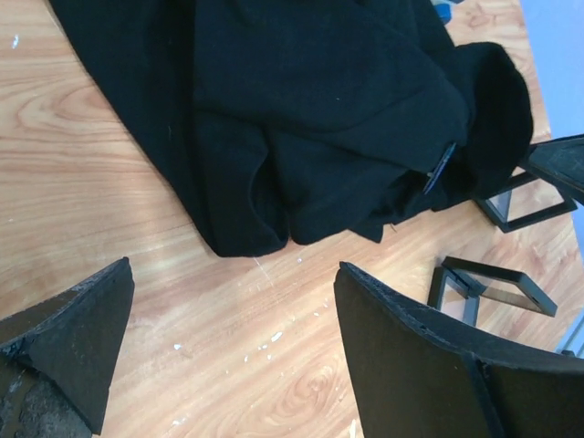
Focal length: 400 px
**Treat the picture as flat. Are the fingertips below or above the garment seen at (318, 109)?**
below

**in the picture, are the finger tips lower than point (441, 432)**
no

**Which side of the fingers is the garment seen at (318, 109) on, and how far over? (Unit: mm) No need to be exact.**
44 mm right

